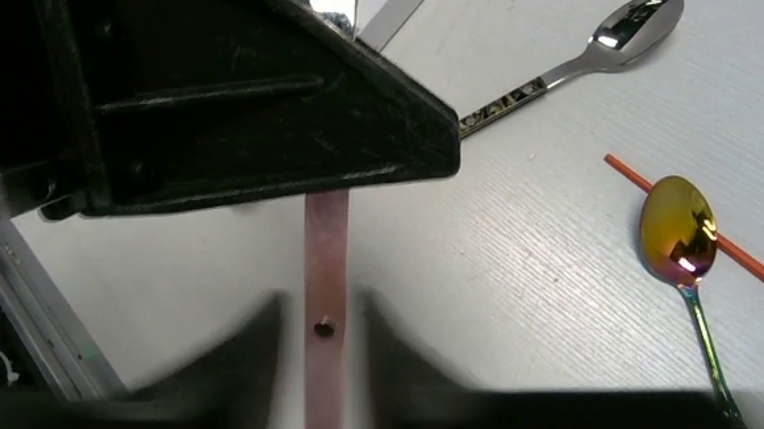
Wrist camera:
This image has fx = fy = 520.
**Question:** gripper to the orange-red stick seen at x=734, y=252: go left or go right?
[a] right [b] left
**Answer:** a

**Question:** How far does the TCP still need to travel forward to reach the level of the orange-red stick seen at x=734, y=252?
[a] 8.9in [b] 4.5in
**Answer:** b

